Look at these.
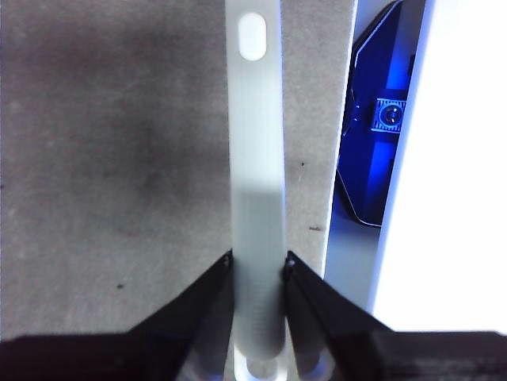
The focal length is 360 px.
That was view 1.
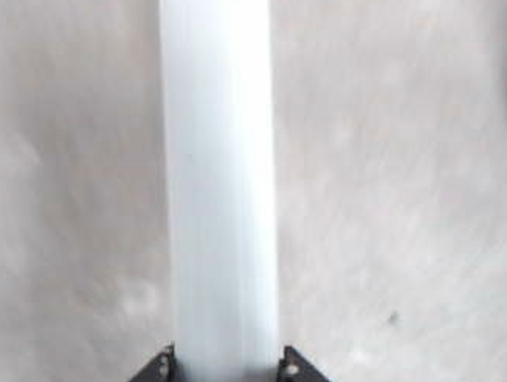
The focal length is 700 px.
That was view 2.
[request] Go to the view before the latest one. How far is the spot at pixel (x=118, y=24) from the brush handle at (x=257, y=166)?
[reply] 8.1 in
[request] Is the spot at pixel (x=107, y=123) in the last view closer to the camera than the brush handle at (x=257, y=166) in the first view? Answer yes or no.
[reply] no
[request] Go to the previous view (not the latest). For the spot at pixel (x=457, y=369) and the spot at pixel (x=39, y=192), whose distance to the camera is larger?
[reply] the spot at pixel (x=39, y=192)
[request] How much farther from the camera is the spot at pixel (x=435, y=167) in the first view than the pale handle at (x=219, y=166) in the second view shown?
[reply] 5.0 in
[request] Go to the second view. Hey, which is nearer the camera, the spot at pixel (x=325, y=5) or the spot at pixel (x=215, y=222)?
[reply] the spot at pixel (x=215, y=222)
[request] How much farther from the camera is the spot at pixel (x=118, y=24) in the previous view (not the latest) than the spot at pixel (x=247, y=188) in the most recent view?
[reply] 5.5 in
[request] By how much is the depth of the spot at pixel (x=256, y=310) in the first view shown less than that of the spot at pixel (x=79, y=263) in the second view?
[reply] 5.9 in
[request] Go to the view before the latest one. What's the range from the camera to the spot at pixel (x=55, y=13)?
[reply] 10.2 in
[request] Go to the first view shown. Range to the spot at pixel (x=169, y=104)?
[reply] 10.2 in
